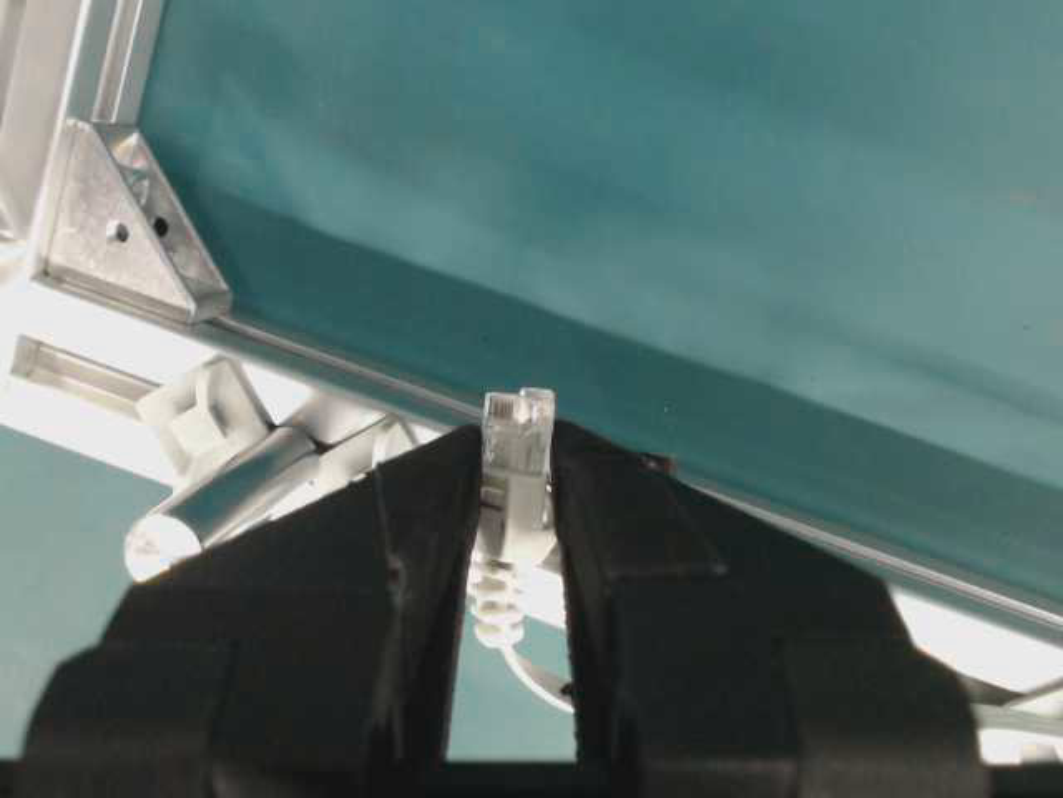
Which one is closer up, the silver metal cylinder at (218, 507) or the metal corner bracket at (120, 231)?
silver metal cylinder

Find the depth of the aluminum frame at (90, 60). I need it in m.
0.194

